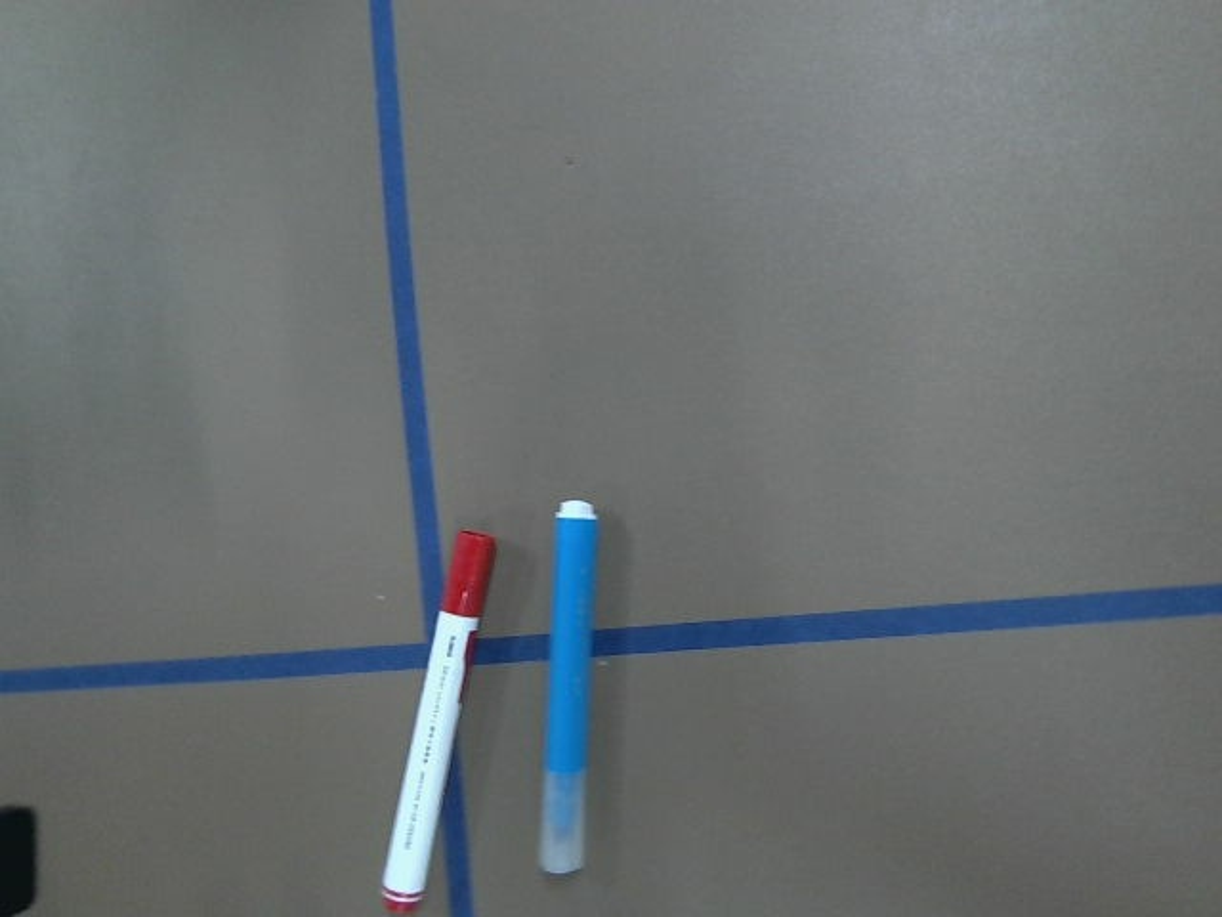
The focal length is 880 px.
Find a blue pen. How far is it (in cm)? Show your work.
Pixel: (562, 841)
Edges: (561, 872), (577, 500)
Apparent size = √((577 - 561)² + (872 - 500)²) = 372 px
Physical size ≈ 13.4 cm
Depth = focal length × physical size / apparent size = 880 × 13.4 / 372 = 31.7 cm
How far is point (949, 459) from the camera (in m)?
0.309
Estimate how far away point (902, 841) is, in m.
0.304
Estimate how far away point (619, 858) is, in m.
0.324
